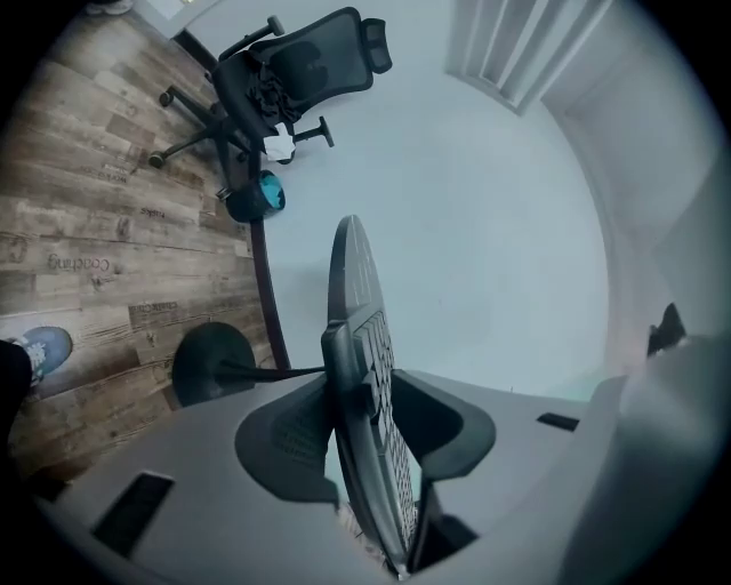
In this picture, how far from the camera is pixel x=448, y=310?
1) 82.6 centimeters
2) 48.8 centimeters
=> 1) 82.6 centimeters
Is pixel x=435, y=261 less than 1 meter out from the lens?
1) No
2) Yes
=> 2) Yes
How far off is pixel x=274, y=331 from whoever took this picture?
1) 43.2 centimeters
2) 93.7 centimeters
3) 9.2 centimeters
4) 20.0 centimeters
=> 2) 93.7 centimeters
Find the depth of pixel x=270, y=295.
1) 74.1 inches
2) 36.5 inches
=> 2) 36.5 inches
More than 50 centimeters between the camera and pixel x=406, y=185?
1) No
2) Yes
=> 2) Yes
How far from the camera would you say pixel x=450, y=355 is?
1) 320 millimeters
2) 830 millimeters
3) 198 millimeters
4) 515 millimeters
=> 2) 830 millimeters
